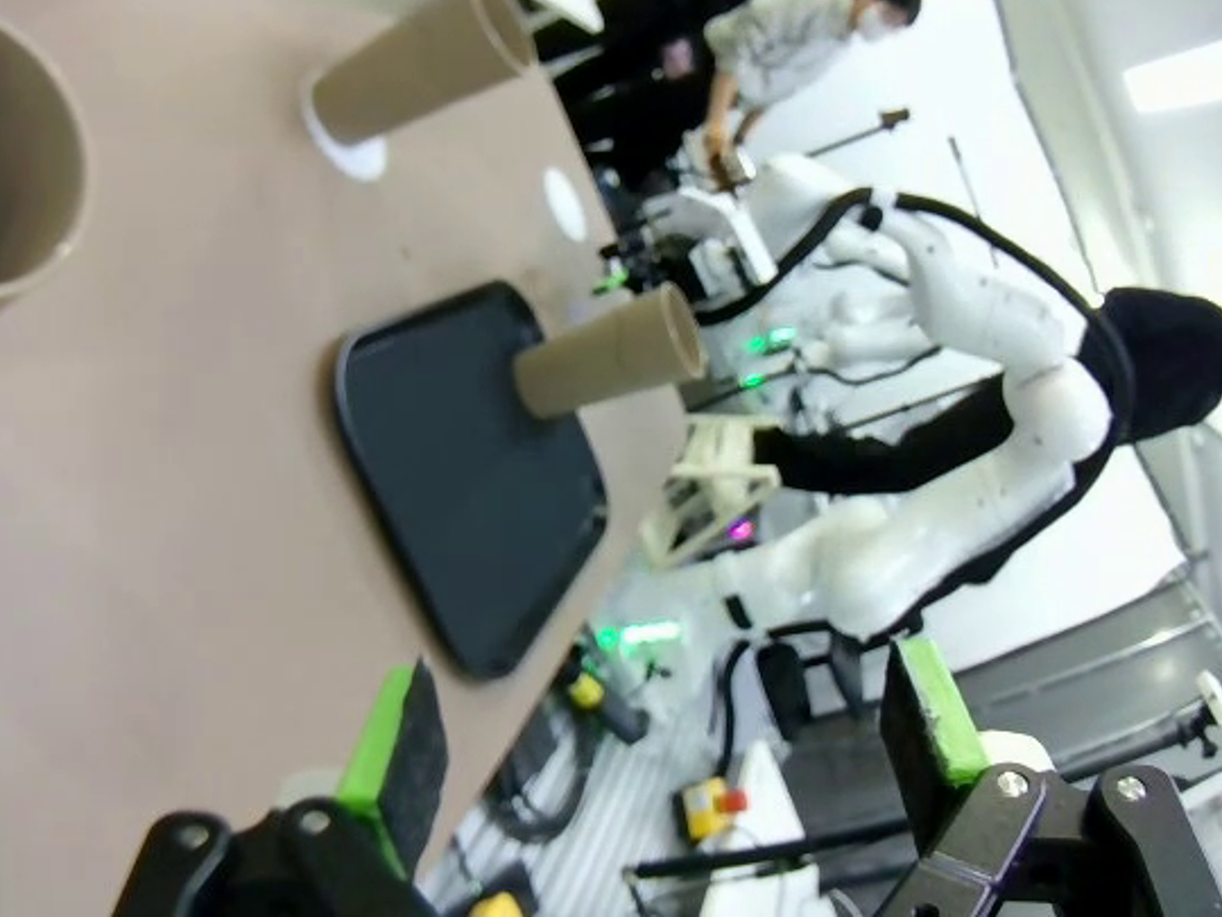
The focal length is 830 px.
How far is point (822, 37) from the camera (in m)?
2.219
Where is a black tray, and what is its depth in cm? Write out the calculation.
Location: (489, 499)
Edge pixels: (412, 315), (544, 623)
Size in the image = sqrt((544 - 412)**2 + (623 - 315)**2) = 335 px
True size ~ 26.2 cm
Depth = focal length * true size / size in the image = 830 * 26.2 / 335 = 64.9 cm
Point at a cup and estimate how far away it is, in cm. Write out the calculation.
Location: (646, 345)
Edge pixels: (517, 383), (696, 327)
Size in the image = sqrt((696 - 517)**2 + (383 - 327)**2) = 188 px
True size ~ 17.0 cm
Depth = focal length * true size / size in the image = 830 * 17.0 / 188 = 75.1 cm
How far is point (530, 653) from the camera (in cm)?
62.0
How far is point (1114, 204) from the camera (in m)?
3.049
